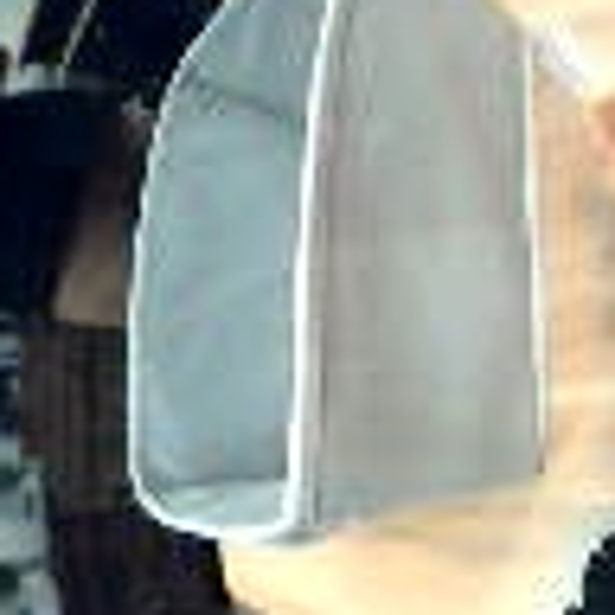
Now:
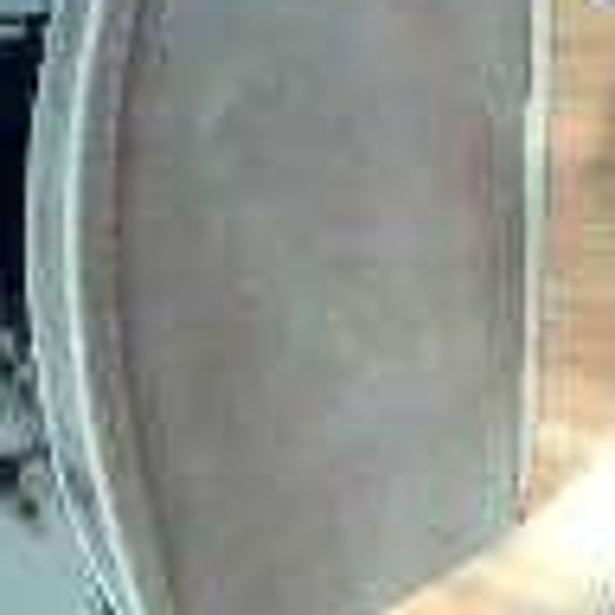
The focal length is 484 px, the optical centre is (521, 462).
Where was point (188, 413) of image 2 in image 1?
[350, 290]
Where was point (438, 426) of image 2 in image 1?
[483, 365]
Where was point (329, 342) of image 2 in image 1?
[424, 284]
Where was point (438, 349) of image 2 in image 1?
[483, 313]
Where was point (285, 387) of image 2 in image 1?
[400, 300]
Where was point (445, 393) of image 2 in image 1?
[487, 345]
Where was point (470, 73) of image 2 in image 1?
[494, 155]
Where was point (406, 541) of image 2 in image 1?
[462, 443]
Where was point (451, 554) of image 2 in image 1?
[492, 472]
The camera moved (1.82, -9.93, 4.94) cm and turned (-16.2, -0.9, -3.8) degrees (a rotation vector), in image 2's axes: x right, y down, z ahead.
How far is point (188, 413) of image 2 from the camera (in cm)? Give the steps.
Match in image 1: (350, 290)
Lens distortion: too large to triangulate
Depth ≈ 9.2 cm
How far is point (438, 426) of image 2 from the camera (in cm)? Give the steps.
Match in image 1: (483, 365)
Lens distortion: small
With the camera's turn undone = (483, 365) rotated by (16.2, 0.9, 3.8) degrees = (499, 208)
Parallax in y = 208 - 426 = -218 px
Pixels from centre = 208 - 462 = -254 px
Depth = (focal length * move down - pixels from centre * move ahead) / parallax = (484 * (-9.93) - (-254) * 4.94) / (-218) = (-4806.12 - (-1254.76)) / (-218) = -3551.36 / (-218) = 16.3 cm
